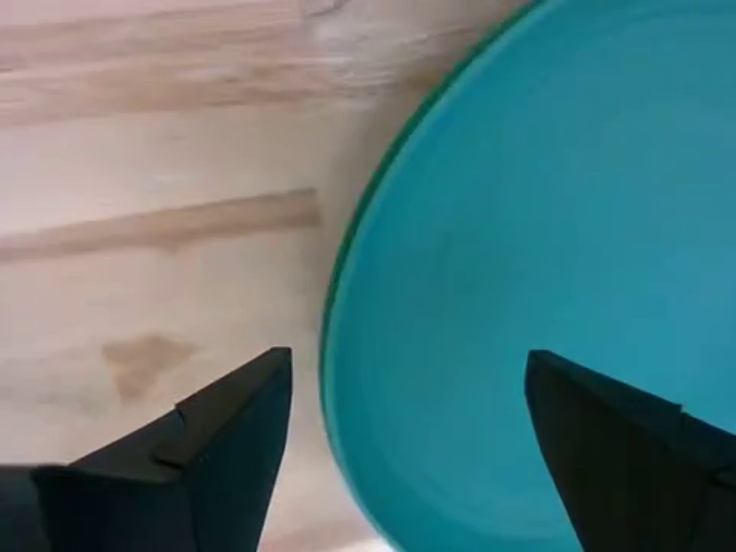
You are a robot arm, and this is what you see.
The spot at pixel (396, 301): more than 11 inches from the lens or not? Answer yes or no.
No

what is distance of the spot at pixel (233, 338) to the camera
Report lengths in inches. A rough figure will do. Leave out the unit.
7

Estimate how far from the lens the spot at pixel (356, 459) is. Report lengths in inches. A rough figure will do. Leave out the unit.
7

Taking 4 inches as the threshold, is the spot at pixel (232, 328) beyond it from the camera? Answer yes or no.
Yes

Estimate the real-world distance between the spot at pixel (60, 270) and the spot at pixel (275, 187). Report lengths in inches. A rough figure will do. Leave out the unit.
3

